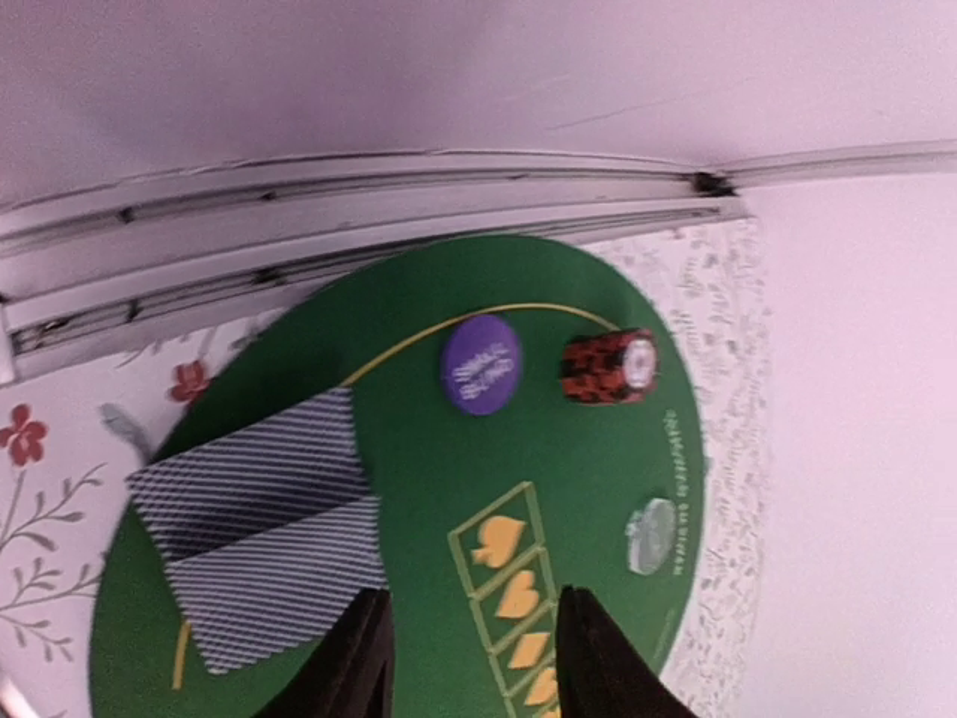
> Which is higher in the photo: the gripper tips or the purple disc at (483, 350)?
the purple disc at (483, 350)
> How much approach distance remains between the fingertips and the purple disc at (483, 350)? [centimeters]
15.0 centimeters
